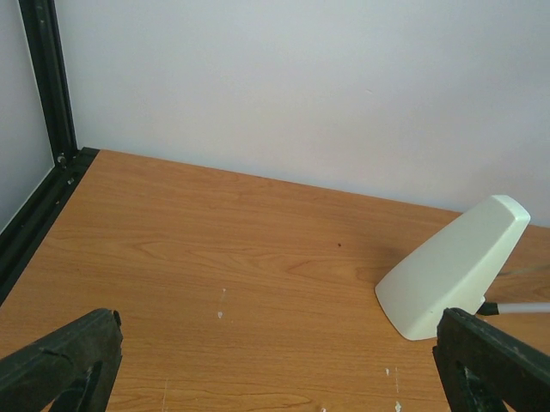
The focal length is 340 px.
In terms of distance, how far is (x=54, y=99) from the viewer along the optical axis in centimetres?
50.1

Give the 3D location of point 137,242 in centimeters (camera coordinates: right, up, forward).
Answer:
(-17.7, -4.6, 43.8)

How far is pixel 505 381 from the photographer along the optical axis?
66mm

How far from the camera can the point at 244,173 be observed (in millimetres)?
623

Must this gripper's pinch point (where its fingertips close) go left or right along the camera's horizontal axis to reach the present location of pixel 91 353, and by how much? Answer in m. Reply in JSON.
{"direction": "left", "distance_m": 0.045}

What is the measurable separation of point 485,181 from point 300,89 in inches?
16.67

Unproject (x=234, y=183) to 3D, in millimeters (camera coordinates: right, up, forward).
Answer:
(-66, 41, 581)

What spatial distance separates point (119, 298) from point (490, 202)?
1.374 ft

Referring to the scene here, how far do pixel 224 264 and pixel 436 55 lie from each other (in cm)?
43.5

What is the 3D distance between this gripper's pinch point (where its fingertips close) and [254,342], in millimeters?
306

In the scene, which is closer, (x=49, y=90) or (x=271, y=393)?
(x=271, y=393)

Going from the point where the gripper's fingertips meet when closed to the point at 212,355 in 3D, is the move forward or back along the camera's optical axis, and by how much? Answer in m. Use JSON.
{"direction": "forward", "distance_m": 0.259}

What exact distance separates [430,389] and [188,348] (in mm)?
281

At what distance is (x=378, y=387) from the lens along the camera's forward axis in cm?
37.3

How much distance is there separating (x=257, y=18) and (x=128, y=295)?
1.291ft

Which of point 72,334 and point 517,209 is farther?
point 517,209

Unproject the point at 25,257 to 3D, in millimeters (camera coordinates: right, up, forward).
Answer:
(-301, -62, 405)

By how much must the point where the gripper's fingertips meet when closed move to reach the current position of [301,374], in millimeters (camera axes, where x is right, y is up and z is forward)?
(30, -147, 268)

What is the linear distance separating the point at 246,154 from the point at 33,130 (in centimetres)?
32.5

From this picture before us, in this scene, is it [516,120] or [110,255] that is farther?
[516,120]

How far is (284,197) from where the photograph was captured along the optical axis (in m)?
0.59

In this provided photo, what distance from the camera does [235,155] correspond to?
0.60 meters

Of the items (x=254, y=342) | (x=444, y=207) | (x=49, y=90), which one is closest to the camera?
(x=254, y=342)

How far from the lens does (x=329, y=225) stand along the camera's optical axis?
56.1cm

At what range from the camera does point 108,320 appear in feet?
0.29

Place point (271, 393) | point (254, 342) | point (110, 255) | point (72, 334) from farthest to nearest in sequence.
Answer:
point (110, 255) → point (254, 342) → point (271, 393) → point (72, 334)

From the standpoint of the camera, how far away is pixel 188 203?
51.7 centimetres
